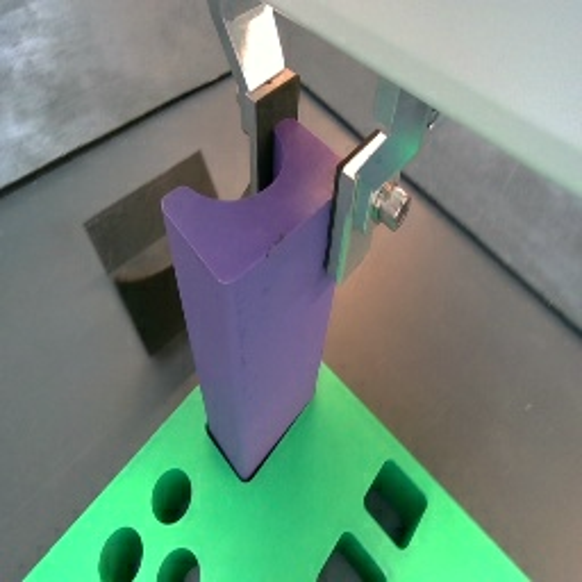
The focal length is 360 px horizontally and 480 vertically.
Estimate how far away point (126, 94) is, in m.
0.42
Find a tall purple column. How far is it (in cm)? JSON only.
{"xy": [255, 285], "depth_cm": 11.1}
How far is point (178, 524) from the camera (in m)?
0.19
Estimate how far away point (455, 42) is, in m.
0.06
